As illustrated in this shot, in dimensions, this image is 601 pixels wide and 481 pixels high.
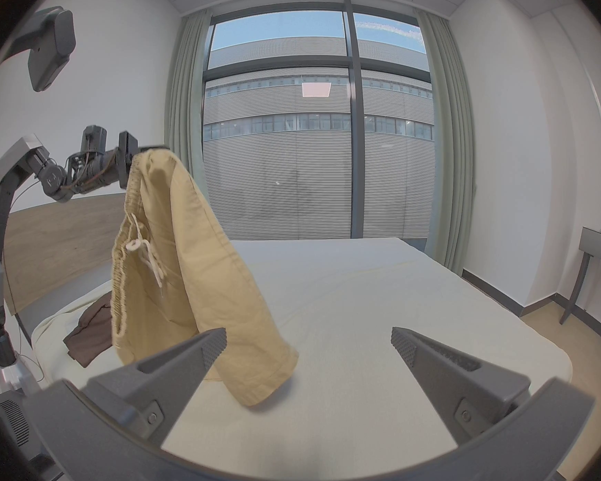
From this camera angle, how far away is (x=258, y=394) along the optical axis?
207 mm

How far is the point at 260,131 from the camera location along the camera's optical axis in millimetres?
1377

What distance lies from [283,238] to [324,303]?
3.519ft

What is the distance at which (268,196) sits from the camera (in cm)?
152.6

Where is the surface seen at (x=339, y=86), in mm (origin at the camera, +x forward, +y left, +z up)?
(1260, -333, 1370)

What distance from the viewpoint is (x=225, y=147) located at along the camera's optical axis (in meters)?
1.409

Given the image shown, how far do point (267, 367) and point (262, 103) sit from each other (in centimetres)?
177.1

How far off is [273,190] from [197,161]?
2.284 ft

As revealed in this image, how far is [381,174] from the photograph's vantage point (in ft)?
4.390

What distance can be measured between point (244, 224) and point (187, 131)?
957mm

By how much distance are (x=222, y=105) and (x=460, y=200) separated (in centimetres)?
224.5

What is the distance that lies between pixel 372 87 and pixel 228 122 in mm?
1294

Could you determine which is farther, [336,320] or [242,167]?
[242,167]

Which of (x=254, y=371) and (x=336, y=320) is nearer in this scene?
(x=254, y=371)

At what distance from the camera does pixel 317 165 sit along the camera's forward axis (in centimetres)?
145.1

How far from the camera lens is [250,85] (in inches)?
49.55

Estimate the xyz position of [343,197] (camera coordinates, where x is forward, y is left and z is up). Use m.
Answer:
(1.517, -0.379, 0.376)

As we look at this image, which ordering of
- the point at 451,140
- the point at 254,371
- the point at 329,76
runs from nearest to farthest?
the point at 254,371 → the point at 451,140 → the point at 329,76

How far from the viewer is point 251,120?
134.9cm

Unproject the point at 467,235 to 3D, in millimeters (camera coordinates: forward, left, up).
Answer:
(1217, -1498, 43)

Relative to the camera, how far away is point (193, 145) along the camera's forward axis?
1242 mm

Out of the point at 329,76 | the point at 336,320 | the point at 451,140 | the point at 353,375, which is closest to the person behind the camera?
the point at 353,375

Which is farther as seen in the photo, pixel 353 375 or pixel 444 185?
pixel 444 185
